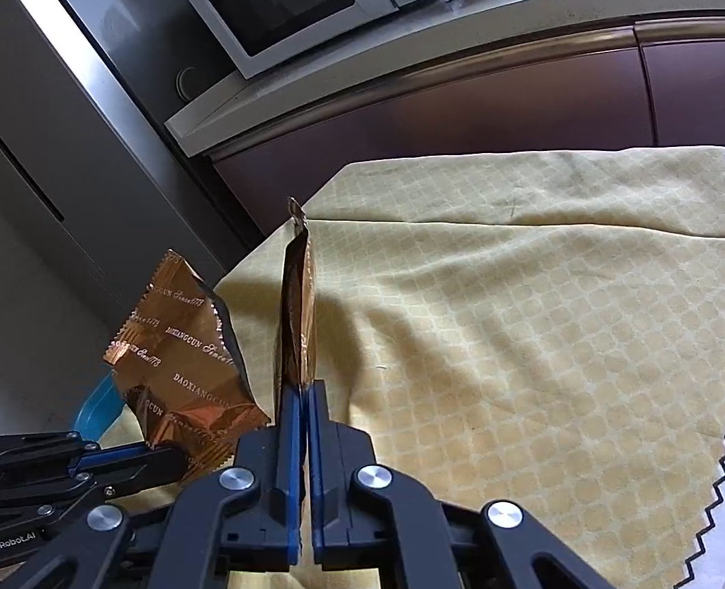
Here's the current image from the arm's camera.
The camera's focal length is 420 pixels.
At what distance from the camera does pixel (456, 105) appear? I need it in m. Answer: 0.492 m
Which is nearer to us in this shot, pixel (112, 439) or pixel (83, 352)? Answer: pixel (112, 439)
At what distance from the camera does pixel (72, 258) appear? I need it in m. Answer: 1.051 m
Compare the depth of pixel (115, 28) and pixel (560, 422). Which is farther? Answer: pixel (115, 28)
